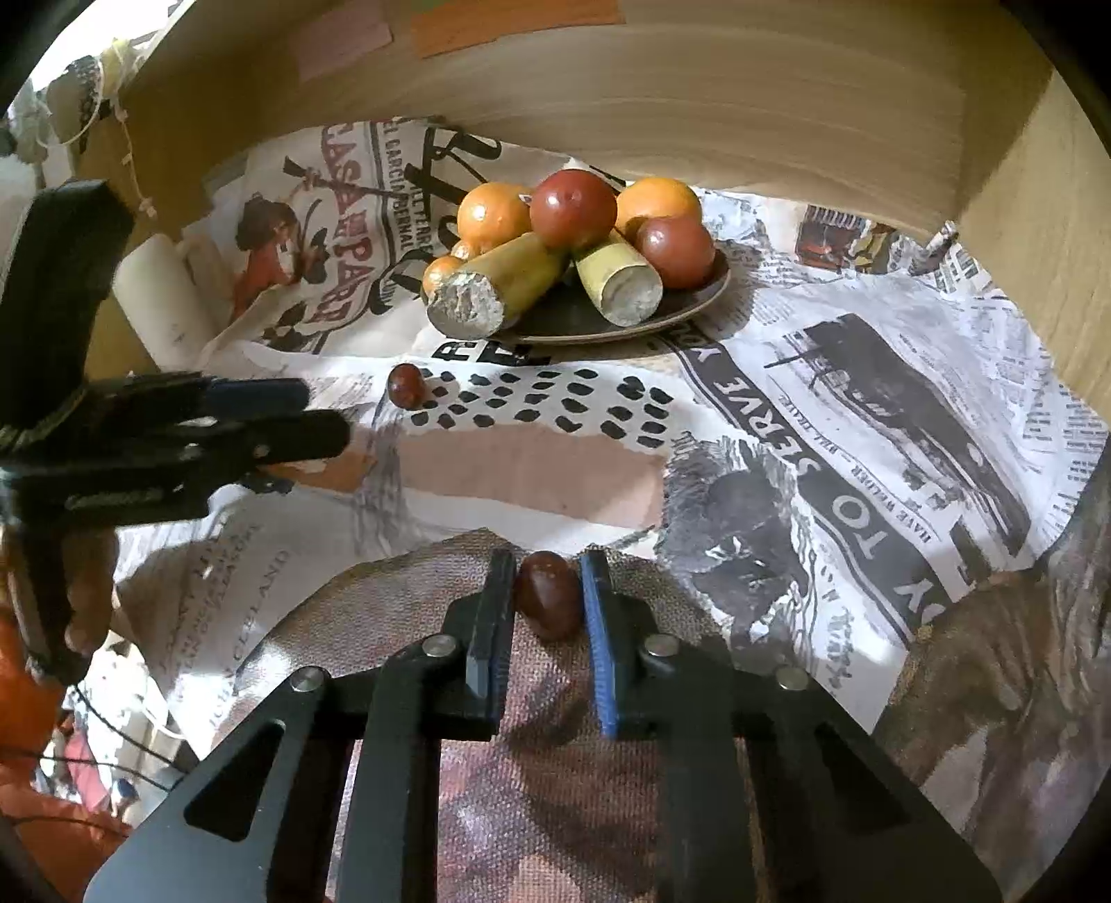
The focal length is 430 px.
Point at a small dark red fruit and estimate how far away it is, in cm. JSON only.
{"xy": [405, 384], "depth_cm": 19.6}
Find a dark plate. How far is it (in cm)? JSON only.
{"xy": [702, 299], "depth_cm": 20.9}
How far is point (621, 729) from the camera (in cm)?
6.2
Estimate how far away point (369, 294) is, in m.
0.304
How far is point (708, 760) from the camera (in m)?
0.047
